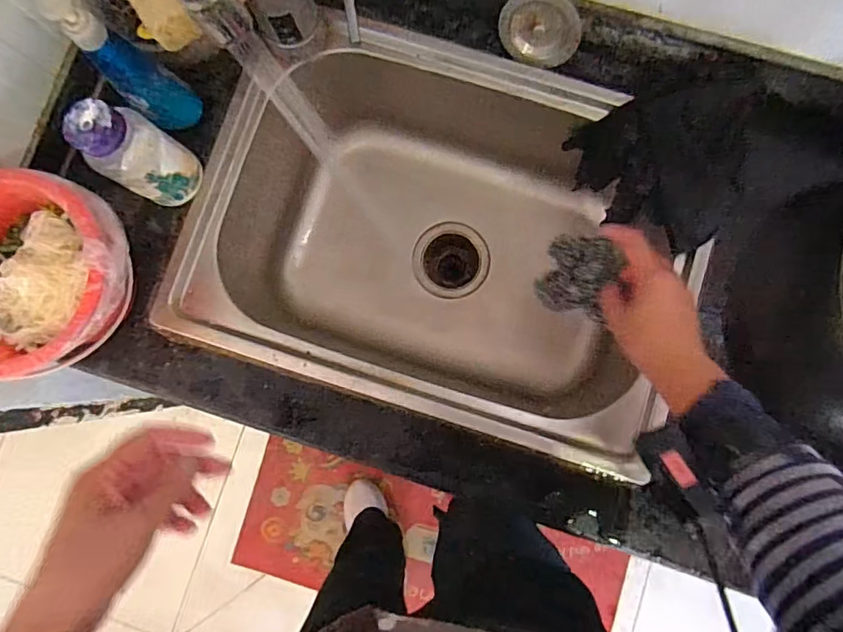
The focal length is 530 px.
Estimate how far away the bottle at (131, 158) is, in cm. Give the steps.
Endpoints: (66, 112), (198, 190)
Real span ~ 14.7 cm
Span in the image = sqrt((198 - 66)**2 + (190 - 112)**2) = 153 px
Distance from the camera = focal length * real span / span in the image = 530 * 14.7 / 153 = 50.9 cm
